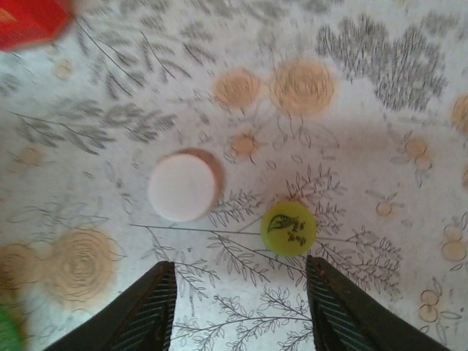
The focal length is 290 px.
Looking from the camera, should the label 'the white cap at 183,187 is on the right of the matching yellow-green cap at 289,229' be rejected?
Yes.
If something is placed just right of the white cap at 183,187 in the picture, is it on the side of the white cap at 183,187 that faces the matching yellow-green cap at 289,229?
Yes.
